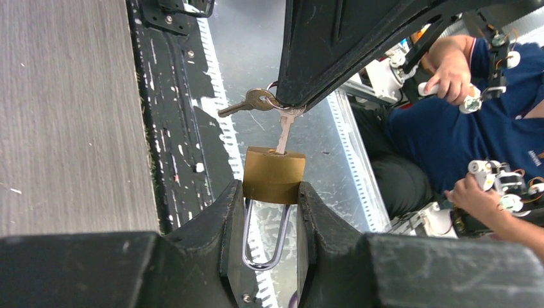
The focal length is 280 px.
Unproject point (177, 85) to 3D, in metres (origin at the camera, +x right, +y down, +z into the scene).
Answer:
(-0.131, -0.098, 0.385)

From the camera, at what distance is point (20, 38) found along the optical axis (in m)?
0.27

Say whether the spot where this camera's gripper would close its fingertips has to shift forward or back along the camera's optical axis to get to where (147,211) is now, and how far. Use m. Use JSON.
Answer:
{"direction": "forward", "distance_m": 0.151}

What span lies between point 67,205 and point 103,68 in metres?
0.16

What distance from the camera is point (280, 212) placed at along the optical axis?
441mm

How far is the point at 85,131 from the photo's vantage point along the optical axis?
28.2 centimetres

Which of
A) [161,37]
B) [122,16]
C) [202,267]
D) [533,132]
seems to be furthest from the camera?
[533,132]

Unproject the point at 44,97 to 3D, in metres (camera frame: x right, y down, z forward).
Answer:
(-0.220, -0.056, 0.266)

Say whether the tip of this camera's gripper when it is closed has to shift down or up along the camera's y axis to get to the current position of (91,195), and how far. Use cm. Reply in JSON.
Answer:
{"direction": "down", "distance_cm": 2.1}

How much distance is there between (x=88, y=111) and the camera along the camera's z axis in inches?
11.43

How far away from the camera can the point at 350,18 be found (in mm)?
115

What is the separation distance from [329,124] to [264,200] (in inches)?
21.59

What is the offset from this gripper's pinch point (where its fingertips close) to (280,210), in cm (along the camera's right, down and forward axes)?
(1.6, 6.9, 29.3)

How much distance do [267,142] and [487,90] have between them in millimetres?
696

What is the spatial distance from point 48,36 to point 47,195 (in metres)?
0.17

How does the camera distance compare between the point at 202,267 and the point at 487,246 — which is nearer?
the point at 487,246

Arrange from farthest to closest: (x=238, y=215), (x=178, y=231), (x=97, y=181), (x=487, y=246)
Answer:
(x=97, y=181)
(x=238, y=215)
(x=178, y=231)
(x=487, y=246)

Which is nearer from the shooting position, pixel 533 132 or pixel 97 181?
pixel 97 181

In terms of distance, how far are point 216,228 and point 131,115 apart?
0.947 ft

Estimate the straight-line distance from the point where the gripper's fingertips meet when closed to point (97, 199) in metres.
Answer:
0.21

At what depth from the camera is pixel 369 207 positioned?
667mm

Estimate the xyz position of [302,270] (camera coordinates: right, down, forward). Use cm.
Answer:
(1.1, 4.2, 10.0)

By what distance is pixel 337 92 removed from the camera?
76.2cm

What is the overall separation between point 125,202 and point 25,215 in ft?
0.26

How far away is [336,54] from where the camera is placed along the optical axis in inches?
4.71

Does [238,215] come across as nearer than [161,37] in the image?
Yes

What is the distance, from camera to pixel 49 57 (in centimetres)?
28.1
